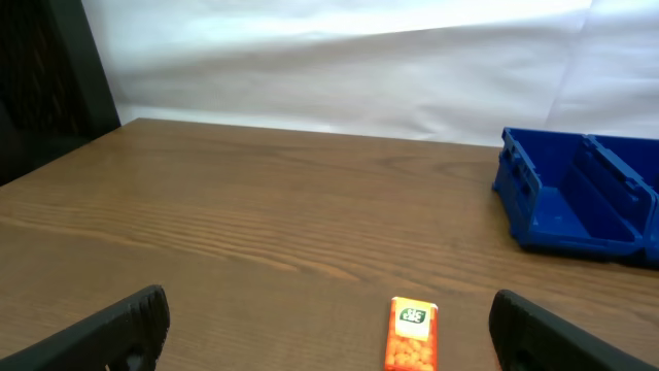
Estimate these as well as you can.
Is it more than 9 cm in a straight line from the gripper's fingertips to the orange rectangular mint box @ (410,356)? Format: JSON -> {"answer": true}
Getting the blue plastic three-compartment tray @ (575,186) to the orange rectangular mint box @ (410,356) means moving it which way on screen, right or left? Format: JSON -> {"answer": "left"}
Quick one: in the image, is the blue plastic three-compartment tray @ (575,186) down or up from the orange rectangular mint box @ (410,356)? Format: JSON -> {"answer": "up"}
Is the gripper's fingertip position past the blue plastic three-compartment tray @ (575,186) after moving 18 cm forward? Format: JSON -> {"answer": false}
